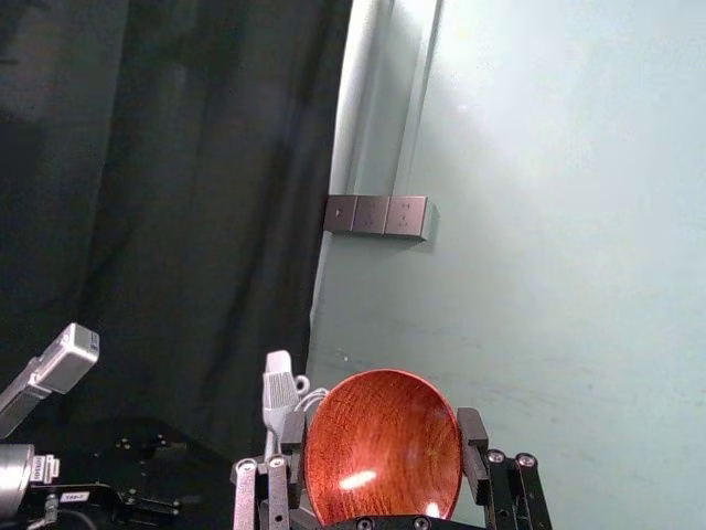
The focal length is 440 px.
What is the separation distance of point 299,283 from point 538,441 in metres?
0.593

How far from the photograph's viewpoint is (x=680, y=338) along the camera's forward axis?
0.667 meters

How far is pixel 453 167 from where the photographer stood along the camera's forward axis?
0.929 metres

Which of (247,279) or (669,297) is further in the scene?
(247,279)

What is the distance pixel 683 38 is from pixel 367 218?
25.26 inches

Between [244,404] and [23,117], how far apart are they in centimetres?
69.4

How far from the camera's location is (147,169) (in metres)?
0.810

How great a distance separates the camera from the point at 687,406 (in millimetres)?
649

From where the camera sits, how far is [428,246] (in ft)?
3.047

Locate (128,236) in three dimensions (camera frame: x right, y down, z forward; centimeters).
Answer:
(-41.8, -5.5, 80.7)

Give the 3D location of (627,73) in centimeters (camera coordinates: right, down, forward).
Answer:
(49.3, -34.6, 77.2)

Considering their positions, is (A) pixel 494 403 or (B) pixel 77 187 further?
(A) pixel 494 403

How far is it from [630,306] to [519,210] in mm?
256

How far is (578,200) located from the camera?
0.782 meters

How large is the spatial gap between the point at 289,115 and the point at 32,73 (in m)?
0.497

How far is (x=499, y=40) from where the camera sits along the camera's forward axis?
0.919 metres

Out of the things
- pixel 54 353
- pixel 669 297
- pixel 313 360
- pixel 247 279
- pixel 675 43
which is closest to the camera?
pixel 54 353

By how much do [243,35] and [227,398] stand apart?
0.790 m

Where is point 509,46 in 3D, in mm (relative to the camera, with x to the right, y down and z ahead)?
(329, -460, 904)

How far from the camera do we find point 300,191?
3.394 feet

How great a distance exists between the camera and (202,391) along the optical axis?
0.941 meters

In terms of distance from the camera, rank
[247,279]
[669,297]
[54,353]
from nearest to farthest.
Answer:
[54,353], [669,297], [247,279]

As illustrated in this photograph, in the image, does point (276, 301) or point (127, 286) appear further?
point (276, 301)
